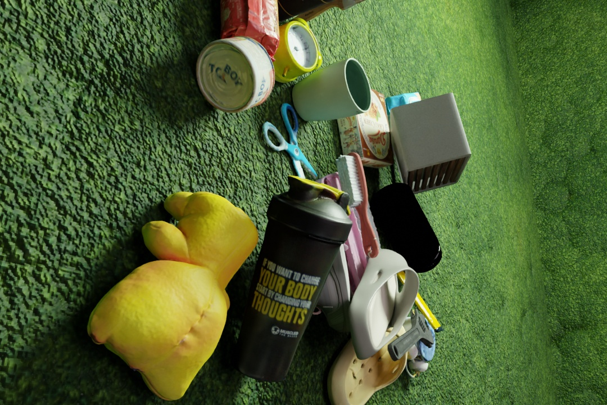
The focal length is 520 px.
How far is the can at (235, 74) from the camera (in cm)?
61.6
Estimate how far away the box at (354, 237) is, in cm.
86.8
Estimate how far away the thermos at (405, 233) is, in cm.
101.5
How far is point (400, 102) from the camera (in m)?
1.110
